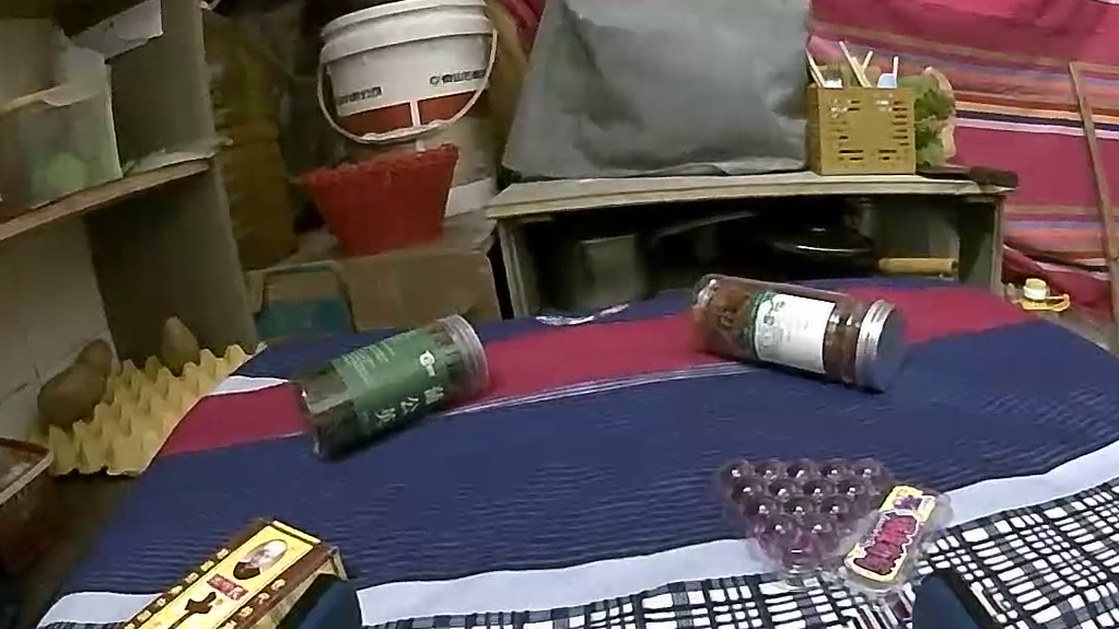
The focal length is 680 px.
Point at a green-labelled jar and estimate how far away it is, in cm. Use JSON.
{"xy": [393, 396], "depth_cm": 41.9}
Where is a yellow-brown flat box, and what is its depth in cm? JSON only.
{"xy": [218, 609], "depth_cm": 24.6}
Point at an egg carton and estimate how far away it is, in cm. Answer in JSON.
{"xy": [130, 418], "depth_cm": 62.7}
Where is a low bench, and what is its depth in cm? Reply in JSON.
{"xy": [724, 187], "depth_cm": 86.5}
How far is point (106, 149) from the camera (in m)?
0.562
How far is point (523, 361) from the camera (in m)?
0.509
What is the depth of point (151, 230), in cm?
73.5
